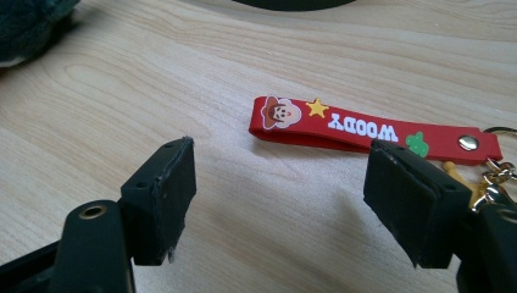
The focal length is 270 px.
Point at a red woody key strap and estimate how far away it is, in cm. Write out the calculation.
Location: (292, 121)
Edges: (253, 115), (497, 145)
Span in pixels = √((497 − 253)² + (145 − 115)²) = 246 px
Actual span ≈ 10.6 cm
Depth = focal length × actual span ÷ span in pixels = 270 × 10.6 ÷ 246 = 11.6 cm
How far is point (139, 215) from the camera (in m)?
0.065
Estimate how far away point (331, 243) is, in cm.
10.6
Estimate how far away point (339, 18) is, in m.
0.163
